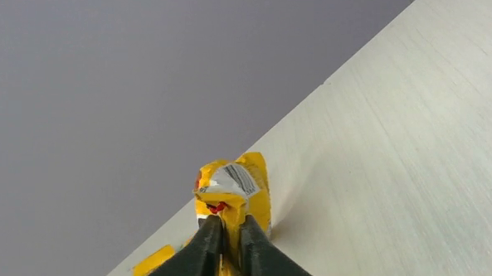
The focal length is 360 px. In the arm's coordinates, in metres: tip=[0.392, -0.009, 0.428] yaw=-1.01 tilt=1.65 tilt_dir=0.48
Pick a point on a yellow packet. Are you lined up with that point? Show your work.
Yellow packet: at (231, 191)
Going straight down, the gripper lands at: (230, 222)
Gap right in the picture ≈ 0.011 m
Gap up in the picture ≈ 0.004 m
Picture right, in the arm's axes = (cos(yaw), sin(yaw)) = (cos(-1.01), sin(-1.01)) = (0.532, -0.847)
Picture up, in the arm's axes = (-sin(yaw), cos(yaw)) = (0.847, 0.532)
Move = gap right × picture right + gap up × picture up = 0.011 × (0.532, -0.847) + 0.004 × (0.847, 0.532) = (0.009, -0.007) m
Target = tip + move = (0.392, -0.009) + (0.009, -0.007) = (0.401, -0.016) m
Length of the move = √(0.009² + (-0.007)²) = 0.011 m
Lined up (within 0.02 m)? 0.011 < 0.02, so yes
